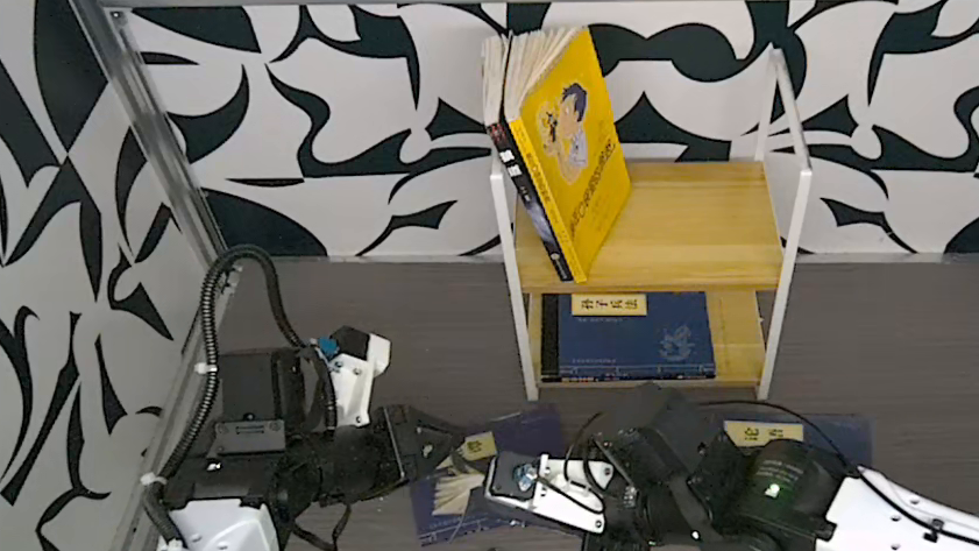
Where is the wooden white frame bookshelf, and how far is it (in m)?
(690, 280), 0.942 m
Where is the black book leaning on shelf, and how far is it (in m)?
(503, 133), 0.785 m
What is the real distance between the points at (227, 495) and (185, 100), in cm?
70.7
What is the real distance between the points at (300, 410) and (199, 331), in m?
0.64
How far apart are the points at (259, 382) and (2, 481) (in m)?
0.39
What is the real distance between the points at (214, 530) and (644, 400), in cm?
28.3
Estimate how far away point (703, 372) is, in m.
1.05
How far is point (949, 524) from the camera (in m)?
0.50
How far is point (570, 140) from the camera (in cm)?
88.0
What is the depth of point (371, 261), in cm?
126.9
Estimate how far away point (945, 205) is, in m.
1.22
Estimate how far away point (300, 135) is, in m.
1.13
